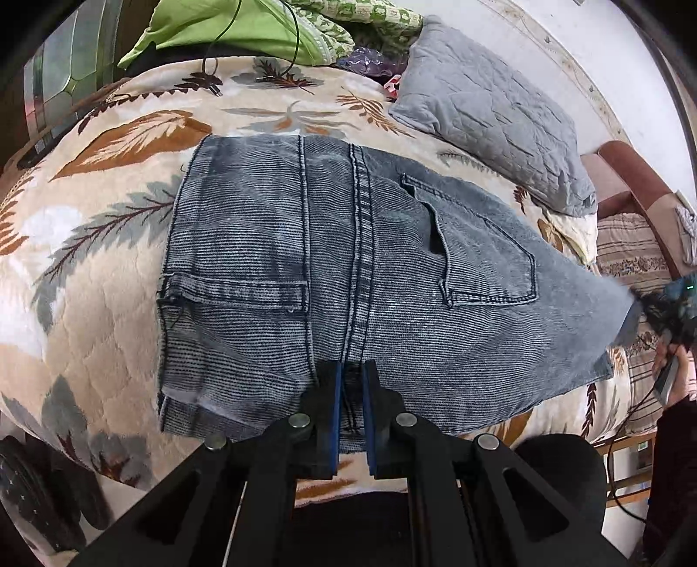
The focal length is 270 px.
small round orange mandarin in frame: no
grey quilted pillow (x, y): (x=492, y=118)
